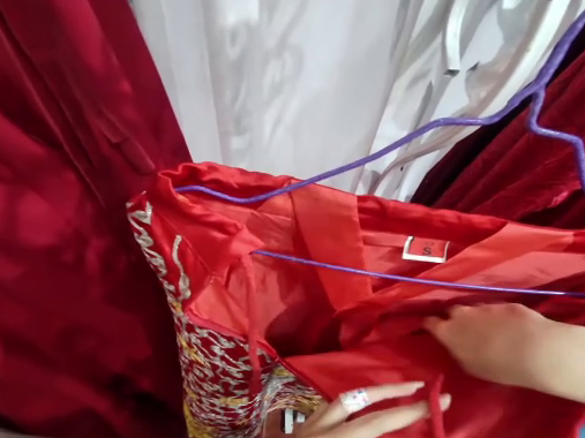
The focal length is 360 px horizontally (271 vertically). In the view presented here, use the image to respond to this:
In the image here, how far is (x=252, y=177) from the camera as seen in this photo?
0.232m

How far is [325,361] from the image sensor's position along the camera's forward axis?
0.297 m

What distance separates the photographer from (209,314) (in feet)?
0.815

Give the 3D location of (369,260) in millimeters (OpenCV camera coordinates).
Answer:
(62, 44, 280)

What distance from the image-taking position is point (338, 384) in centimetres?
25.4

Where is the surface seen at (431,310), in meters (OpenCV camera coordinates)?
(0.138, 0.120, 0.338)

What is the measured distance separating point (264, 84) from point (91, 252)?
0.385 m

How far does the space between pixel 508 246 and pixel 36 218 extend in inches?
13.97

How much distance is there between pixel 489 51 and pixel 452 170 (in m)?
0.267

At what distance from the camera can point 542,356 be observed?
0.177 m

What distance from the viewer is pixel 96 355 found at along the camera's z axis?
0.517 metres

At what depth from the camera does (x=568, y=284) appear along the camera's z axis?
27.4cm

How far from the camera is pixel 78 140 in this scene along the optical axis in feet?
1.033

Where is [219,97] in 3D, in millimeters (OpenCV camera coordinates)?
(-88, -195, 486)

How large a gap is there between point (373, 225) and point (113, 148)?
258mm

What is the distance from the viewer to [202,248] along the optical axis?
0.213 metres

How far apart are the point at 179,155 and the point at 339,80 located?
270 mm
